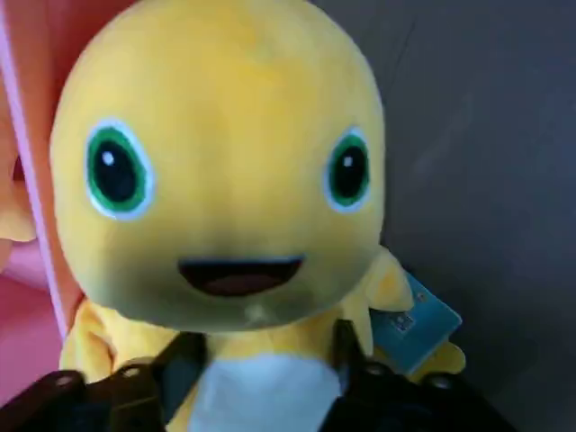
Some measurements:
[INFO] Euclidean distance the surface at (x=84, y=340) to the surface at (x=525, y=249): 22 cm
[INFO] estimated depth of the surface at (x=84, y=340): 14 cm
[INFO] the surface at (x=525, y=249) observed depth: 19 cm
[INFO] 3D distance between the surface at (x=406, y=92) and the surface at (x=446, y=68): 2 cm
[INFO] the surface at (x=501, y=141) distance from lens: 16 cm
[INFO] distance from camera to the surface at (x=446, y=68): 15 cm
[INFO] the surface at (x=516, y=138) depth estimate: 16 cm
